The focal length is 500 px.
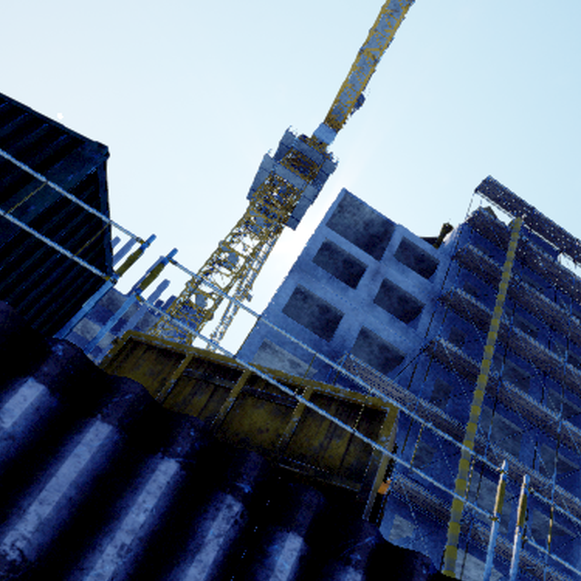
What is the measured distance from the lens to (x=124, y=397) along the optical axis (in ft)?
11.0

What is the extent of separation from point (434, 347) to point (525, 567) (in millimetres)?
10836

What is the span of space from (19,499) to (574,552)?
2848 centimetres

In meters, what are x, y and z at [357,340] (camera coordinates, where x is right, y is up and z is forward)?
(3.79, -2.88, 27.55)

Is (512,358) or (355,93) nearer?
(512,358)

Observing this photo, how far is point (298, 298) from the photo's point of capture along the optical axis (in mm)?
27266

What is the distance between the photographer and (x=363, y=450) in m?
4.96

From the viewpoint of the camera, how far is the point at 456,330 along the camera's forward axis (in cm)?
2859

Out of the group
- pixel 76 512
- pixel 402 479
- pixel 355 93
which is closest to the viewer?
pixel 76 512

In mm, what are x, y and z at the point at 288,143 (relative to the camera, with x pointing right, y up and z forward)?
(-11, 13621, 48878)

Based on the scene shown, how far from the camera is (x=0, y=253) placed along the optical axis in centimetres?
510

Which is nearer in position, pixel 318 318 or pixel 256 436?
pixel 256 436

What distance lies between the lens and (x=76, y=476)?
9.82 feet

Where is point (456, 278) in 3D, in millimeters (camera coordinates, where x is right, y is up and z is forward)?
(9459, 593, 28062)

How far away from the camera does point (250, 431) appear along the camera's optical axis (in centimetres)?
527

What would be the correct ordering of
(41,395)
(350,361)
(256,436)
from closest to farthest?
(41,395)
(256,436)
(350,361)

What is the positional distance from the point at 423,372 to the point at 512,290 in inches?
385

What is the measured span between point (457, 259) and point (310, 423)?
28139 millimetres

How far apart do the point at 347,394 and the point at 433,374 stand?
2183 centimetres

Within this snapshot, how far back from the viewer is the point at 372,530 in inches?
137

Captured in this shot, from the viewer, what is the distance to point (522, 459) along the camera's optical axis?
81.8ft

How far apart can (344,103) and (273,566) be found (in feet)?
178

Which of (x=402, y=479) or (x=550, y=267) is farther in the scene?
(x=550, y=267)
